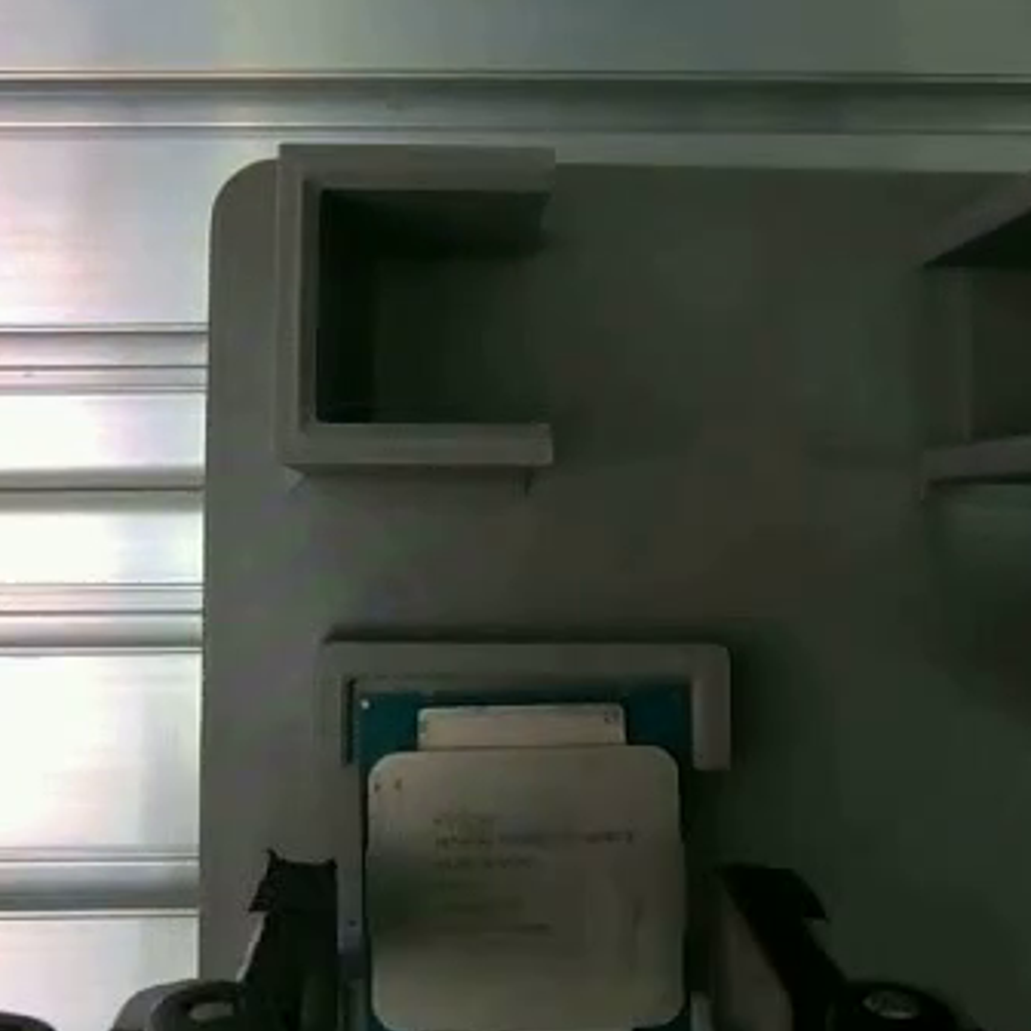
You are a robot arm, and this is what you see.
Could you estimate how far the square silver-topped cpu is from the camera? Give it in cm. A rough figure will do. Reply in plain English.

The range from the camera to the square silver-topped cpu is 16 cm.

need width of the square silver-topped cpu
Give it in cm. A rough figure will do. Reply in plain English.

A gripper closing on the square silver-topped cpu needs an opening of about 4 cm.

